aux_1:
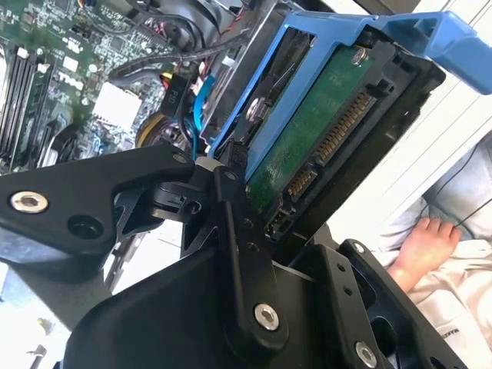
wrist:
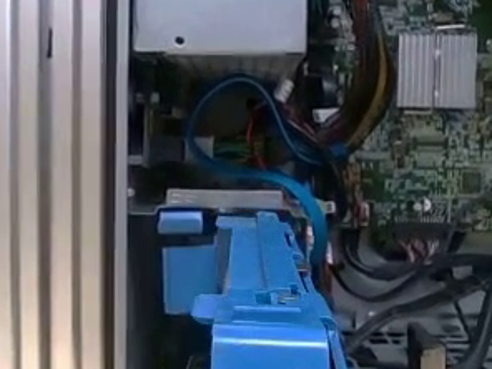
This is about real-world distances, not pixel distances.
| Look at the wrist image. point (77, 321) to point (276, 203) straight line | 0.217 meters |
